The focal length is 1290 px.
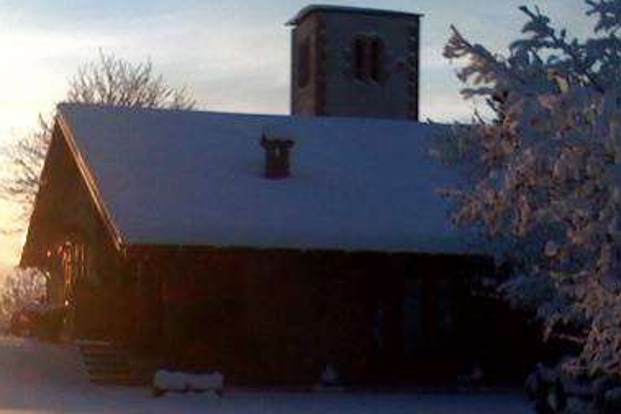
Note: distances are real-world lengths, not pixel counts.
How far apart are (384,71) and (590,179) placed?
39.9 metres

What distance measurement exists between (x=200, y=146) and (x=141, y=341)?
533 cm

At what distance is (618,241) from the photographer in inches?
377

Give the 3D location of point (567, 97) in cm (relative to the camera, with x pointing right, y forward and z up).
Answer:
(187, 942, 80)

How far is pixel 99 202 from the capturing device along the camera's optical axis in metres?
25.3

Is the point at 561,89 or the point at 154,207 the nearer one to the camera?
the point at 561,89

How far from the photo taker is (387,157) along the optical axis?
29.9 meters

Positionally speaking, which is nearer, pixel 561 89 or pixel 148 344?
pixel 561 89

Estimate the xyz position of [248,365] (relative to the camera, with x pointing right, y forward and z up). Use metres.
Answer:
(-1.24, 25.62, -3.16)

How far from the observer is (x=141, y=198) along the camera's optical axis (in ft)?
83.1

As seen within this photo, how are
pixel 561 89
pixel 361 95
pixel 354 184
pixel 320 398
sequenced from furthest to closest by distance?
pixel 361 95 → pixel 354 184 → pixel 320 398 → pixel 561 89

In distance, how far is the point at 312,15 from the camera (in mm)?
49694

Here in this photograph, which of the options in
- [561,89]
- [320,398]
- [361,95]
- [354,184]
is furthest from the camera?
[361,95]

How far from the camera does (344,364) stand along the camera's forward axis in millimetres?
26099

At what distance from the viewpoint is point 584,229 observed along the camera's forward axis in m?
9.68

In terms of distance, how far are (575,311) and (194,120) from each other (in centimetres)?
2050

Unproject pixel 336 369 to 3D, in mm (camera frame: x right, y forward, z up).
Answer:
(526, 25924, -3260)

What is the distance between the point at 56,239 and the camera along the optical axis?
113ft

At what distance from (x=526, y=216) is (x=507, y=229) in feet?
10.1

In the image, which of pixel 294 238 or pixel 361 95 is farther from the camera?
pixel 361 95

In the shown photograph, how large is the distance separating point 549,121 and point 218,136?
20.5 m

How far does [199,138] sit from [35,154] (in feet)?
78.3

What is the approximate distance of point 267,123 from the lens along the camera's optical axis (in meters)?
30.7
